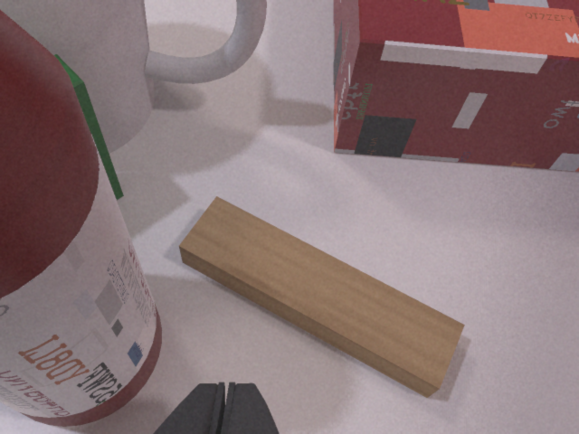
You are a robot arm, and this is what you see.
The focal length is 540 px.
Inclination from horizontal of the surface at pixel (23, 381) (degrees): 90
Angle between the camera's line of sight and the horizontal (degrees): 59
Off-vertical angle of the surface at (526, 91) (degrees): 0
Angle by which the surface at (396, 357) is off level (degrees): 0
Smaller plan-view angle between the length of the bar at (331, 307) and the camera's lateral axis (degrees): 29
